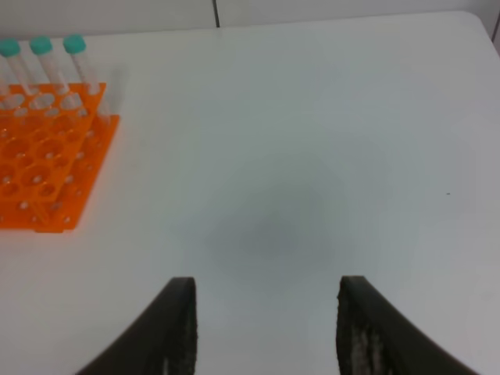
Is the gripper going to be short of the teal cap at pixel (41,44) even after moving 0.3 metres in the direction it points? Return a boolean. True
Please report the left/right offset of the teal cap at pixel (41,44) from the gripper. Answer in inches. It's 7.8 inches to the left.
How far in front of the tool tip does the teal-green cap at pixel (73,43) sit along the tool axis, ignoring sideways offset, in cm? Around 39.3 centimetres to go.
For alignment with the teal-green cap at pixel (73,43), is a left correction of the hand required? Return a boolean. True
